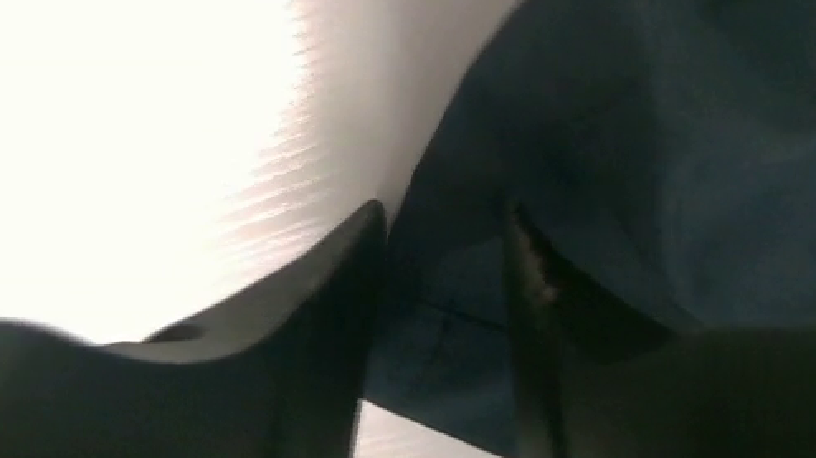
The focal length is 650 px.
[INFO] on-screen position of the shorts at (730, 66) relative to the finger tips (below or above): above
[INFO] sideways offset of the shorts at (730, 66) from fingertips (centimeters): right by 6
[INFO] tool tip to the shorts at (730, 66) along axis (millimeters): 18
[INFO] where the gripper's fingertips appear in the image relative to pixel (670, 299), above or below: above
